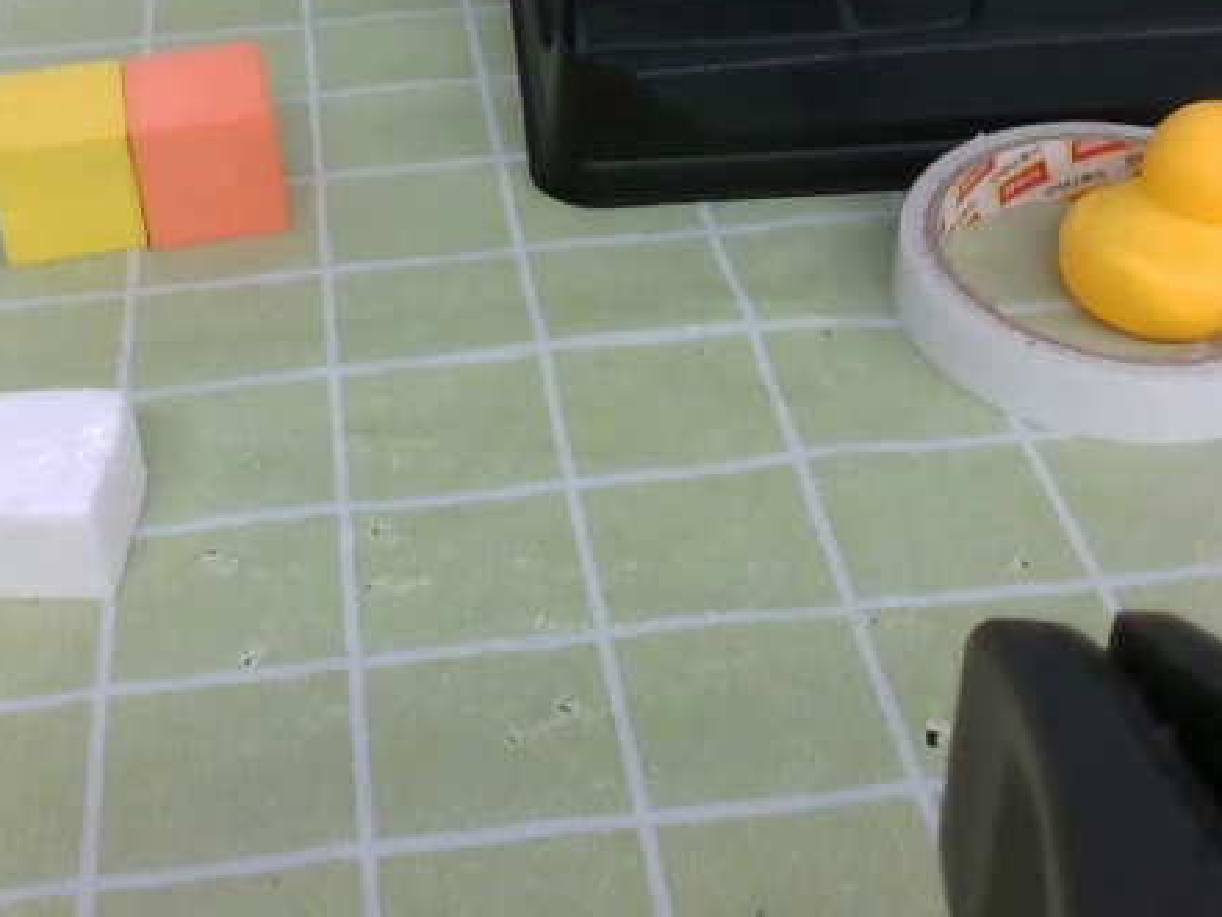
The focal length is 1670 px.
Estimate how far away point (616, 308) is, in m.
0.42
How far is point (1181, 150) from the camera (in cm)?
38.6
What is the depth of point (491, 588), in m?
0.35
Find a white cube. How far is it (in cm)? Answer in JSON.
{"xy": [40, 494], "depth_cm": 34.2}
